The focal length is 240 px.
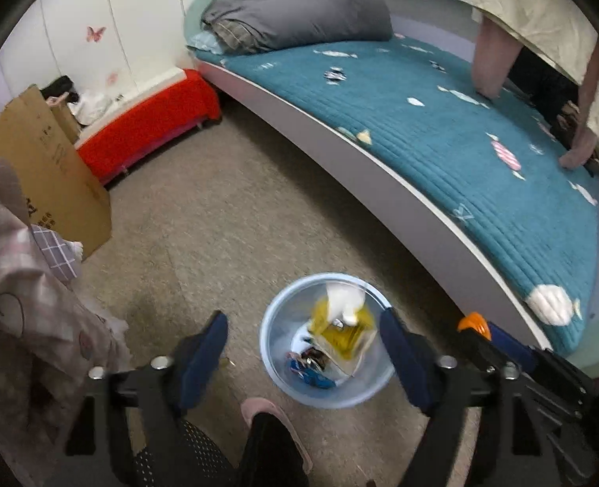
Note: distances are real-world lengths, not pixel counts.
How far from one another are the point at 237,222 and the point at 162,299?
1.270 feet

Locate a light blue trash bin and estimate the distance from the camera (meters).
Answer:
[273, 364], 0.386 meters

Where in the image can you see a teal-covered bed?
[458, 143]

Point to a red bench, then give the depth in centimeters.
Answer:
(143, 119), 90.6 centimeters

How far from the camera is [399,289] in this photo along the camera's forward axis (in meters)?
0.684

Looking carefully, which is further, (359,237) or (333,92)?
(359,237)

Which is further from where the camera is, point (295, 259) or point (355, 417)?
point (295, 259)

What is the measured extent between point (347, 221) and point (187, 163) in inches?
32.59

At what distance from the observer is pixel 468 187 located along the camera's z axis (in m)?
0.319

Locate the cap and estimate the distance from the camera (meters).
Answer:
(474, 325), 0.128 meters

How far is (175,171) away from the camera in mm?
1047

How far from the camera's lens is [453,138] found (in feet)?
1.286

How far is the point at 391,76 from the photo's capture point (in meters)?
0.575

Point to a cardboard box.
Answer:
[44,174]

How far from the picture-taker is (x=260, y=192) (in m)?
0.919

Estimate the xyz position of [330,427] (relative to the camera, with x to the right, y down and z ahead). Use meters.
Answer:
(0.082, 0.486, 0.505)

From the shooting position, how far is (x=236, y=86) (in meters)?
0.765

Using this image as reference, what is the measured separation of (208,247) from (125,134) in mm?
792

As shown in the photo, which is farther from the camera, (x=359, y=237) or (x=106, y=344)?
(x=359, y=237)

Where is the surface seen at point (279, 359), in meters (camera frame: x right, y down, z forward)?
(-0.044, 0.258, 0.497)

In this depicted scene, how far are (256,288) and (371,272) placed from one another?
356 mm

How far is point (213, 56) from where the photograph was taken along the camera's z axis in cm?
85.0
